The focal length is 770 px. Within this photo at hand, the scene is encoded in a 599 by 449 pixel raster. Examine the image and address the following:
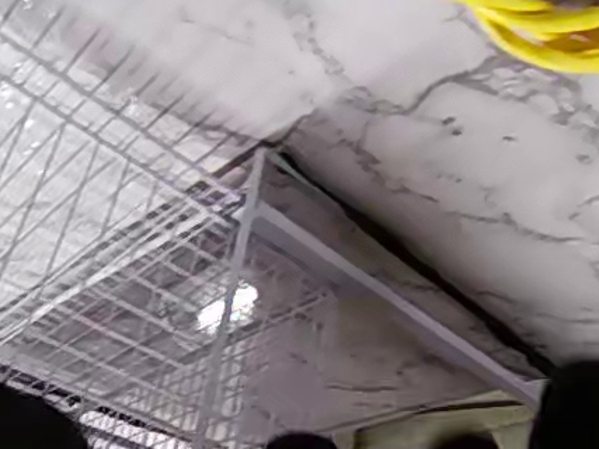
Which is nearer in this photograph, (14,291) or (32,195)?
(32,195)

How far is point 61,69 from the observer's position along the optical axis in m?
0.329

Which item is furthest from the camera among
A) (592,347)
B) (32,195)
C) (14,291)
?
(14,291)

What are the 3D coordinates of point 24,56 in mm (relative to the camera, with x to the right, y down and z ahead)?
(-104, -62, 326)

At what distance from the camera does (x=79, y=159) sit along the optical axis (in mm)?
374

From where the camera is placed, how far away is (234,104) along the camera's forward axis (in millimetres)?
328

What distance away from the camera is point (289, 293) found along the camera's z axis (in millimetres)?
374

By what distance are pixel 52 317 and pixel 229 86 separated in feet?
0.779

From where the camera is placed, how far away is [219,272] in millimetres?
399

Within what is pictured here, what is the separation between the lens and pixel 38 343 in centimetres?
53.3

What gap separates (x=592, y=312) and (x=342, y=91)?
7.94 inches

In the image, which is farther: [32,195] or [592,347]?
[592,347]

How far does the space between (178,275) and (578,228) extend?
204mm

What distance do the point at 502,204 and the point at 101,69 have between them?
178 millimetres

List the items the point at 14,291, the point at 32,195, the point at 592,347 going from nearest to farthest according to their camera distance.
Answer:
1. the point at 32,195
2. the point at 592,347
3. the point at 14,291

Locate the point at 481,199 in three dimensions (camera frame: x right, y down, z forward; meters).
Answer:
(0.084, -0.010, 0.349)

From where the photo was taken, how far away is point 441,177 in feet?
1.121

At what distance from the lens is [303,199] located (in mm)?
355

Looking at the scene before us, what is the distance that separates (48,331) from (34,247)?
0.095 m

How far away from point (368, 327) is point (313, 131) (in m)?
0.165

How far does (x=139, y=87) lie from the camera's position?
33.0 cm

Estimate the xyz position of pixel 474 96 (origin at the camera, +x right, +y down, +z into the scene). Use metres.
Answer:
(0.068, -0.048, 0.301)
